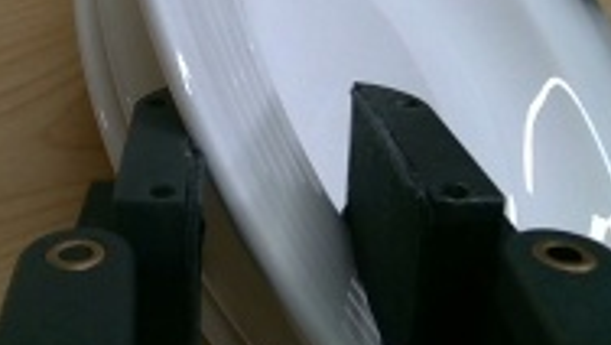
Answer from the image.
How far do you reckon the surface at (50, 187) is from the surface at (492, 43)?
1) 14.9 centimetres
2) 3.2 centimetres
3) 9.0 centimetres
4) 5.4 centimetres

1)

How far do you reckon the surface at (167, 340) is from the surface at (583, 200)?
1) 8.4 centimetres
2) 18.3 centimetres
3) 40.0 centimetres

2)

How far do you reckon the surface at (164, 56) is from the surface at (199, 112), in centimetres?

0.9 centimetres

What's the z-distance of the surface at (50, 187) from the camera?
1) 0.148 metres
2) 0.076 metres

1)

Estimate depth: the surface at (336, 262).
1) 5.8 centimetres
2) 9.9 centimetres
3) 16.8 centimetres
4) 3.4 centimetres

2)

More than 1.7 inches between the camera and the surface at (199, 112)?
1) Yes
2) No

1)

